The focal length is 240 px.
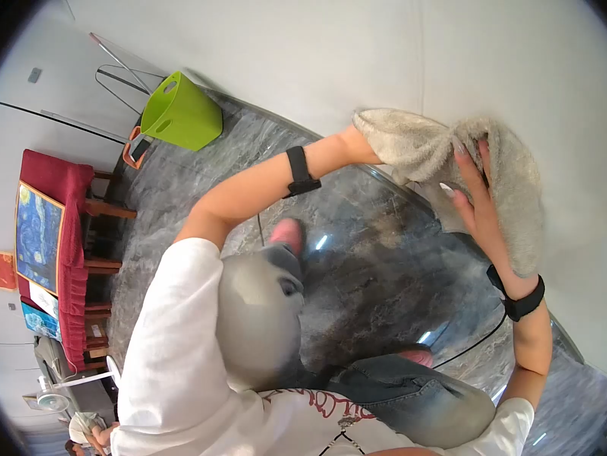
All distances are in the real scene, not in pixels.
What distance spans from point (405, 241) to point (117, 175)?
186.9cm

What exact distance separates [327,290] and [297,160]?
42.4cm

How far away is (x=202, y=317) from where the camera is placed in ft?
0.54

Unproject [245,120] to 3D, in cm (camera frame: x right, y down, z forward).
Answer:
(-23.2, -42.3, 83.3)

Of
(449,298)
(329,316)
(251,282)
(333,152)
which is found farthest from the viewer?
(329,316)

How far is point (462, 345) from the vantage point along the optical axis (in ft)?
1.50

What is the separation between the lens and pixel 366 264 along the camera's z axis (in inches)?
23.59

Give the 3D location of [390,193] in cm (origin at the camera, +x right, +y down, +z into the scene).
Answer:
(23.2, -9.5, 59.4)

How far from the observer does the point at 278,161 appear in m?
0.31

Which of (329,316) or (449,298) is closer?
(449,298)

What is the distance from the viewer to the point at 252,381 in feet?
0.72

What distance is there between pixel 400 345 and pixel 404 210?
36.2cm

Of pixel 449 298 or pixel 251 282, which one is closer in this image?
pixel 251 282

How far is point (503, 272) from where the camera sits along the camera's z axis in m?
0.19

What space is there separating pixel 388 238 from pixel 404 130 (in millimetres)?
386

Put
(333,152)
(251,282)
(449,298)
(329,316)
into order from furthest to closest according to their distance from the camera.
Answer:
(329,316)
(449,298)
(333,152)
(251,282)

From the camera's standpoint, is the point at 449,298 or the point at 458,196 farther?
the point at 449,298

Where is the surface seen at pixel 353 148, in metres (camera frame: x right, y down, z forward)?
(0.069, -0.113, 0.312)

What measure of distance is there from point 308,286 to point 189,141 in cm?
71.5

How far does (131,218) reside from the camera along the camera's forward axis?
3.811ft

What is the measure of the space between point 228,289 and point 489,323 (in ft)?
2.08

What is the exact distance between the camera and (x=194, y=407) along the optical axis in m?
0.10

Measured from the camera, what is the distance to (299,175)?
309 millimetres
